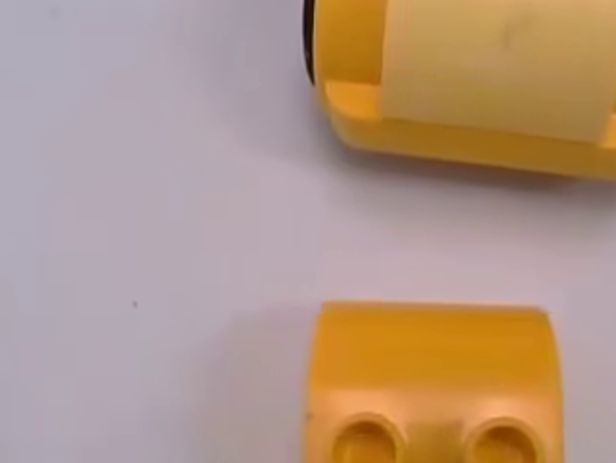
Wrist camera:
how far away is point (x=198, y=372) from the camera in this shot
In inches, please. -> ~4.7 in
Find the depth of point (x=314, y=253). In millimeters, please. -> ~126 mm
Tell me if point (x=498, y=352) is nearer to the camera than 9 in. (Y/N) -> Y
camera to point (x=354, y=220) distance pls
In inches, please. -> ~5.0 in
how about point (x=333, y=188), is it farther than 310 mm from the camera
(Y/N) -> N
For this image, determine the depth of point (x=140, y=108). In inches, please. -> ~5.6 in
